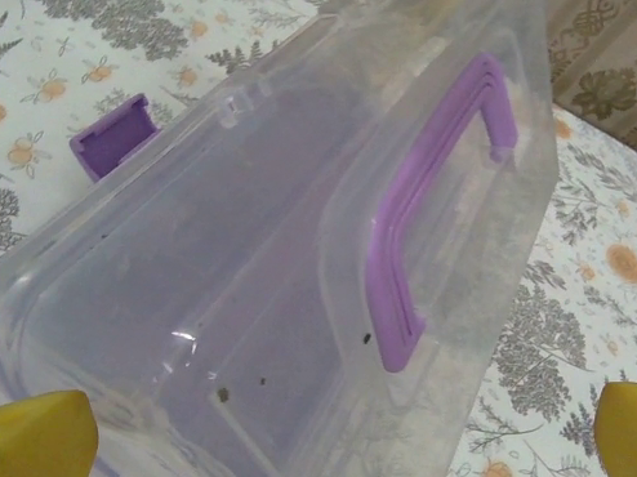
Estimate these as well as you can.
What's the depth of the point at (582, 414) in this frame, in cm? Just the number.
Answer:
35.9
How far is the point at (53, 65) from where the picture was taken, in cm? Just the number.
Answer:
36.1
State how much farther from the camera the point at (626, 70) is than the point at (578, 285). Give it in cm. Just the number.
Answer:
9.7
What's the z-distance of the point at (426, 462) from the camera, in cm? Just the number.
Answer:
30.1
